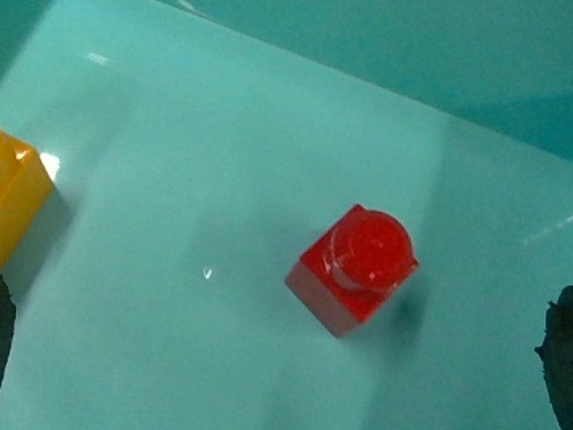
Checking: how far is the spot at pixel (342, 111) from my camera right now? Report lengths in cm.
Approximately 28 centimetres
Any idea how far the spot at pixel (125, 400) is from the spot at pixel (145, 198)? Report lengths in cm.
Approximately 8 centimetres
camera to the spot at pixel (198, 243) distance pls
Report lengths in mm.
Approximately 251 millimetres
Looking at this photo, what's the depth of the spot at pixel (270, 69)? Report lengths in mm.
Approximately 279 millimetres
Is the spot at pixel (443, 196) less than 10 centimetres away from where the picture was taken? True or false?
False
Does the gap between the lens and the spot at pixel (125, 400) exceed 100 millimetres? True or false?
True
